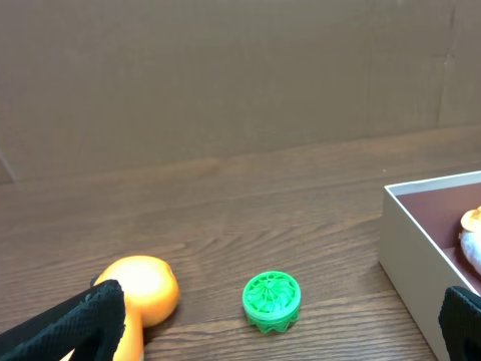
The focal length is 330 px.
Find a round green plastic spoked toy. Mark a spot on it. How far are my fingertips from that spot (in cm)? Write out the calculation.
Where the fingertips would meet: at (280, 296), depth ≈ 9.5 cm
Round green plastic spoked toy: at (271, 291), depth ≈ 28.7 cm
Ahead = object depth - fingertip depth = 28.7 - 9.5 = 19.2 cm
Right of the fingertips ≈ -1.1 cm
Down from the fingertips ≈ 6.3 cm
Distance = sqrt(ahead^2 + right^2 + down^2) = sqrt(19.2^2 + (-1.1)^2 + 6.3^2) = 20.2 cm
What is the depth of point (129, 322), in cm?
24.2
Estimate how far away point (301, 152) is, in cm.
59.5
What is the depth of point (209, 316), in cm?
29.8
